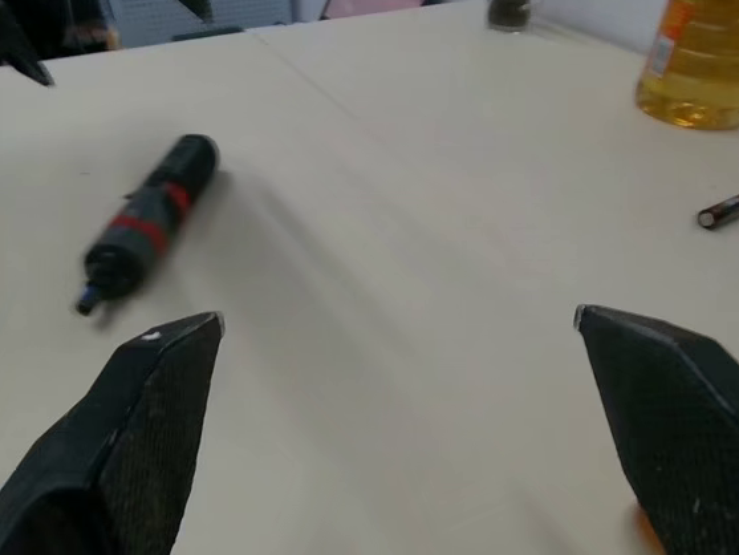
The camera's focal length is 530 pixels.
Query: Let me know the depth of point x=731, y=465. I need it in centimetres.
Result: 6.3
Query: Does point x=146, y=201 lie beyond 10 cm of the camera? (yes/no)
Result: Yes.
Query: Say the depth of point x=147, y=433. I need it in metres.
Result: 0.066
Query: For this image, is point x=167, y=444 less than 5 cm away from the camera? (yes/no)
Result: No.
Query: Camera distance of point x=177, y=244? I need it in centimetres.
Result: 32.5
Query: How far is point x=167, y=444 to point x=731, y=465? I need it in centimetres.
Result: 7.3
